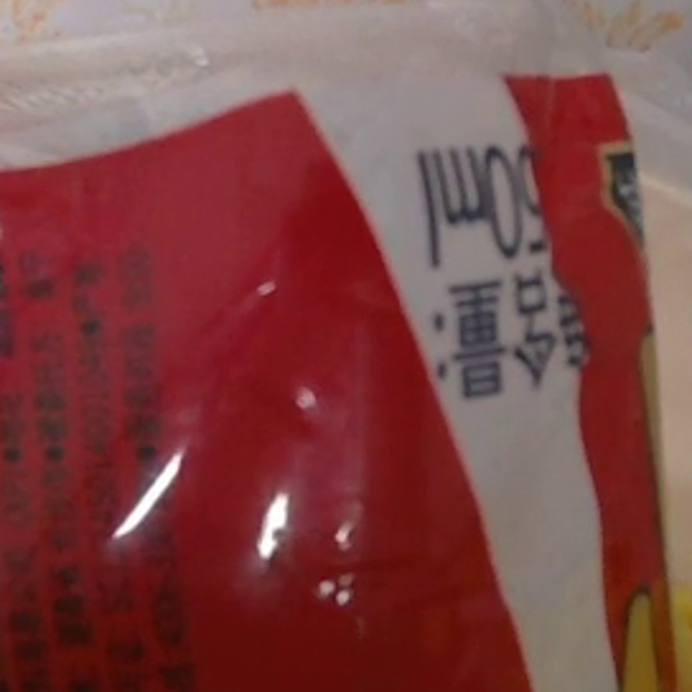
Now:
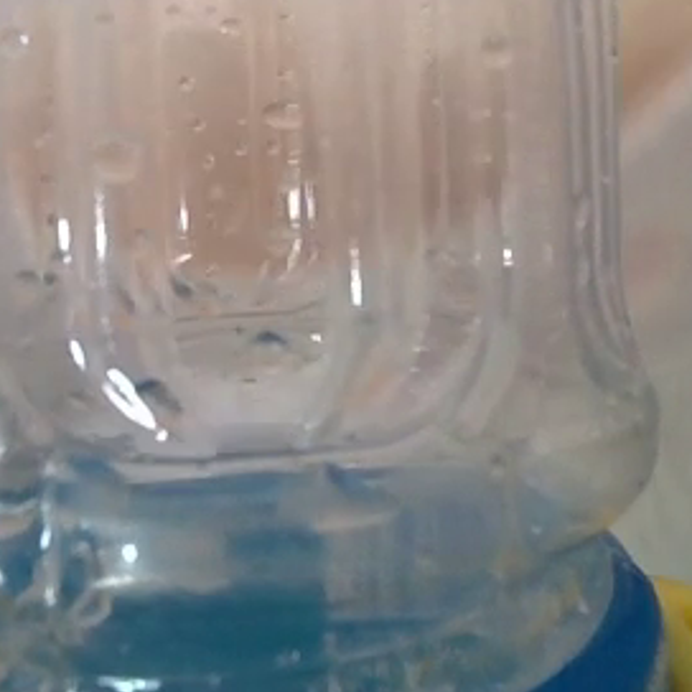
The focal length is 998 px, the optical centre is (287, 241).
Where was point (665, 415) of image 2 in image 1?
out of view
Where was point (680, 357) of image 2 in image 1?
out of view
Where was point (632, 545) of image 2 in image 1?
out of view
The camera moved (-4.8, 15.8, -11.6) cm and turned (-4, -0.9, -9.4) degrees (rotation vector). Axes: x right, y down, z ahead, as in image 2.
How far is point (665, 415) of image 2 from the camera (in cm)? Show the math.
In image 1: out of view, so can't triangulate
Depth by eye ~ 28.8 cm
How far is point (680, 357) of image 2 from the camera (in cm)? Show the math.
In image 1: out of view, so can't triangulate
Depth by eye ~ 26.3 cm
